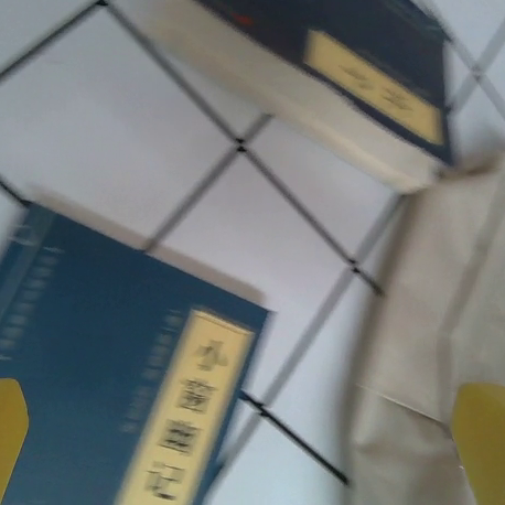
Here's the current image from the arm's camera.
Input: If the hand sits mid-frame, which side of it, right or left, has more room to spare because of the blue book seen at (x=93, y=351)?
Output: right
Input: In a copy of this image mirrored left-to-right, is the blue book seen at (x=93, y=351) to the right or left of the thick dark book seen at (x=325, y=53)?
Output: right
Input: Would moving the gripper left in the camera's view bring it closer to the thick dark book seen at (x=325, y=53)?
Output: no
